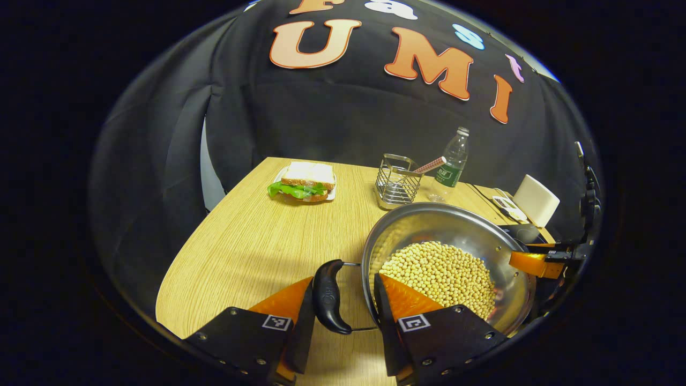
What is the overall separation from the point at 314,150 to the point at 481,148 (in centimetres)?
73.8

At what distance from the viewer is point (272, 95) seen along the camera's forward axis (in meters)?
0.486

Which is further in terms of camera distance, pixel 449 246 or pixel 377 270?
pixel 449 246

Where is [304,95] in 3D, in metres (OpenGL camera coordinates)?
(-0.135, 0.407, -0.496)

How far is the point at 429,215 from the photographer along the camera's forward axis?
0.790 ft

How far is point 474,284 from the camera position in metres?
0.168

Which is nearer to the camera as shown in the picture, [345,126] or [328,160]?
[345,126]

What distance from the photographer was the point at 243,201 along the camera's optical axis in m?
0.307

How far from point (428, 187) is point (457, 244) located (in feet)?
0.937

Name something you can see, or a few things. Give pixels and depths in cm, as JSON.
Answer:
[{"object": "sandwich", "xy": [303, 181], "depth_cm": 32.7}, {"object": "soybeans", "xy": [439, 273], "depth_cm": 19.8}, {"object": "pot", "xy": [450, 252], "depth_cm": 23.4}, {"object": "table", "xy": [252, 241], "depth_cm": 22.6}]

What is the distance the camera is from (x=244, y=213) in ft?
0.912

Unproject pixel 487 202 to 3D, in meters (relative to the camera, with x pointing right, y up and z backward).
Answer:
(0.529, -0.024, -0.459)

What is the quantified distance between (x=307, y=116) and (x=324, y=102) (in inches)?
3.36

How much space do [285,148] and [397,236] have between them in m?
0.576

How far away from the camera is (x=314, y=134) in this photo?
0.592 meters

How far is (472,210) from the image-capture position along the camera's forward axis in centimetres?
40.1

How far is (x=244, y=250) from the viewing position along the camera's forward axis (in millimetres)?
208

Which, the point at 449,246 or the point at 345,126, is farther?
the point at 345,126
